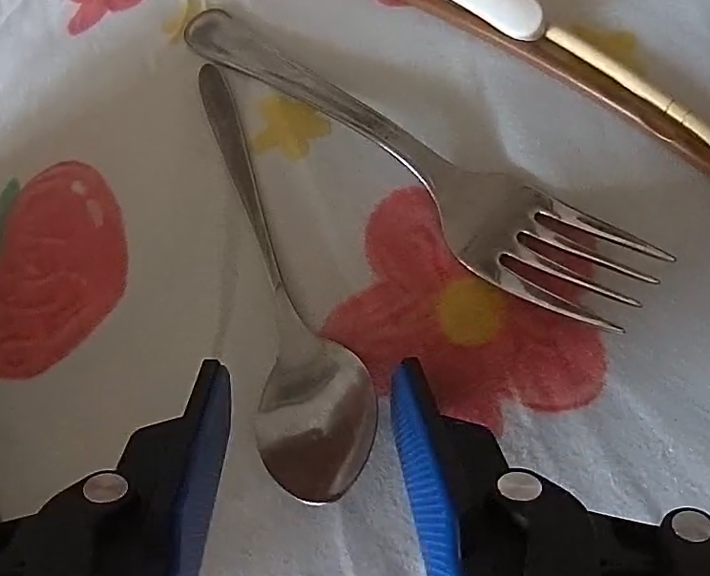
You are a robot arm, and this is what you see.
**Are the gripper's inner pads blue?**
Yes, the gripper's inner pads are blue.

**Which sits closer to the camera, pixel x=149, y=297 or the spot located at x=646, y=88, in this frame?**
spot located at x=646, y=88

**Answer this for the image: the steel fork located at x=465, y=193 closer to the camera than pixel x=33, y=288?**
yes

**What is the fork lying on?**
The fork is lying on a white cloth with a printed floral pattern.

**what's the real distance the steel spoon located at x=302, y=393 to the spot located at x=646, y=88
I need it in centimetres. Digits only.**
11.8

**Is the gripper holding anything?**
No, the gripper is open and isn't holding anything.

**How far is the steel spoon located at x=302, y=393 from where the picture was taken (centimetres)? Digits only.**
13.5

